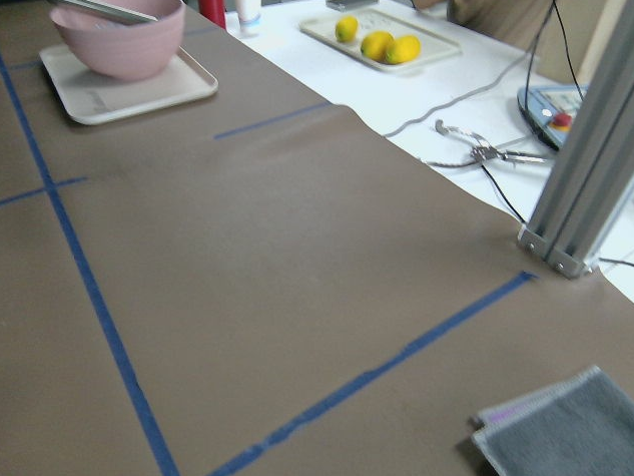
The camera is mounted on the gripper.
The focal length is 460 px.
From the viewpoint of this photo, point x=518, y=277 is 16 inches away.
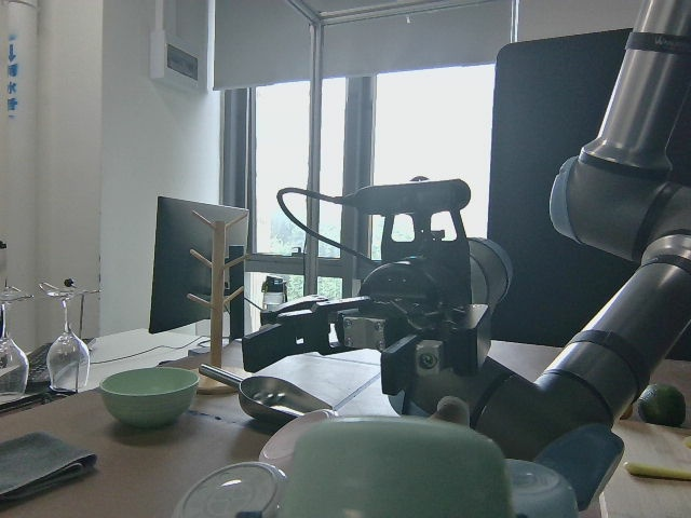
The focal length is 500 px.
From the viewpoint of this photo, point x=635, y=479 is 23 inches away.
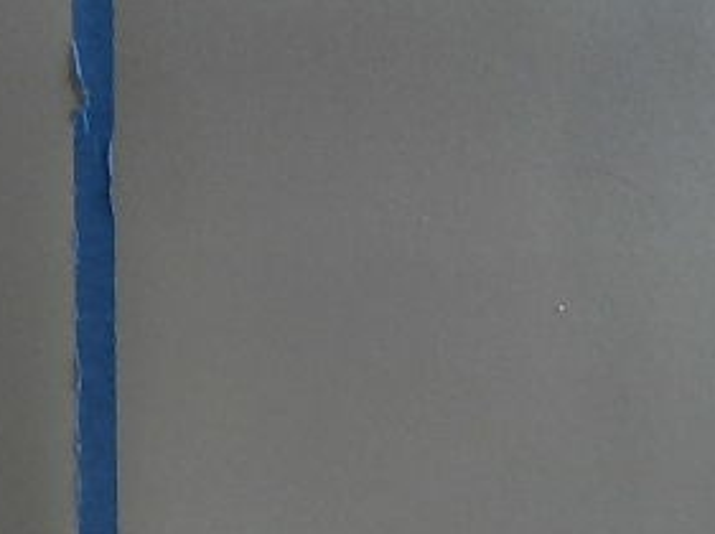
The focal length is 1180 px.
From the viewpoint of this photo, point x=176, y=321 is 12 inches away.
